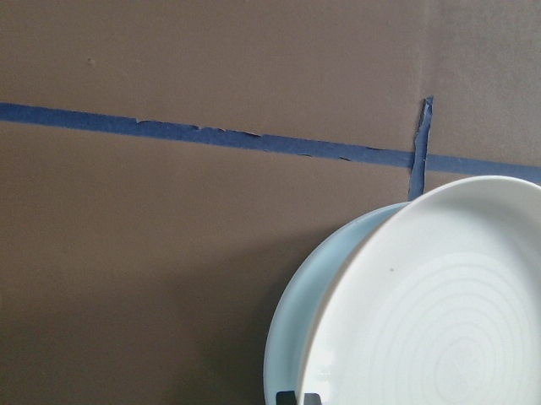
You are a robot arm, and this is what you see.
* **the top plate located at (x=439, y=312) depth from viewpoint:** 7.3in
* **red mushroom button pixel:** not visible
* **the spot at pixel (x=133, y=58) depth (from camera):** 8.5in
